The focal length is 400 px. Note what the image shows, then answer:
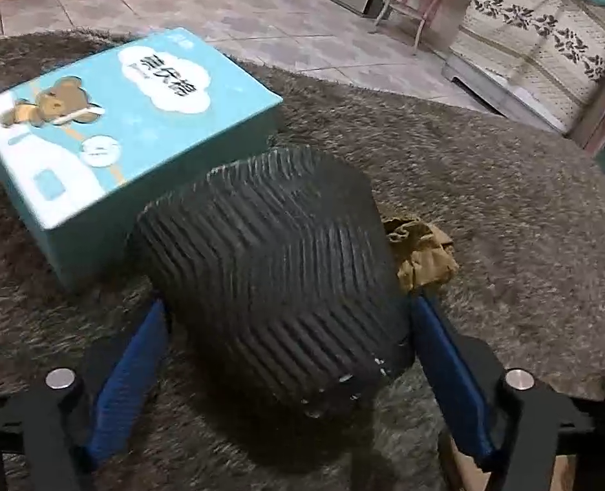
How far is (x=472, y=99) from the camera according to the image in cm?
181.2

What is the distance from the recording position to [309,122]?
0.716 ft

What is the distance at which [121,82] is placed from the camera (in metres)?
0.130

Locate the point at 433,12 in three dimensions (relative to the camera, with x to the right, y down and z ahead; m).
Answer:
(0.824, -1.402, 2.054)

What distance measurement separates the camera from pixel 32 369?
0.106 metres

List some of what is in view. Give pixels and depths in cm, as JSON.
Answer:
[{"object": "teal cardboard box", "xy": [121, 130], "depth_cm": 11.9}, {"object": "black ribbed bin", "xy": [282, 279], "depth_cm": 9.7}]

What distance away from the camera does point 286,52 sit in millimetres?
1512

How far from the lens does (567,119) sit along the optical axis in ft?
5.047

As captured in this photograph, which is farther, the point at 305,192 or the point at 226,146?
the point at 226,146

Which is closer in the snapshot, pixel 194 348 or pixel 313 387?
pixel 313 387

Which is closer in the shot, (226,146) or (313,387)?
(313,387)

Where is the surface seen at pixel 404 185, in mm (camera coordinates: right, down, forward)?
(57, -32, 215)

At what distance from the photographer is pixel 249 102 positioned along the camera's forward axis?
0.146 meters

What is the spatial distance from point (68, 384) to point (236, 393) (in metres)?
0.068

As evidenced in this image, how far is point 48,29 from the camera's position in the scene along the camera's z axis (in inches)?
45.33

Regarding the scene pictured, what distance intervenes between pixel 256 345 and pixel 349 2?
272.3 cm

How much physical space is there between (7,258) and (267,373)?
0.111 m

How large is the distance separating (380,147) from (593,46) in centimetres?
182.0
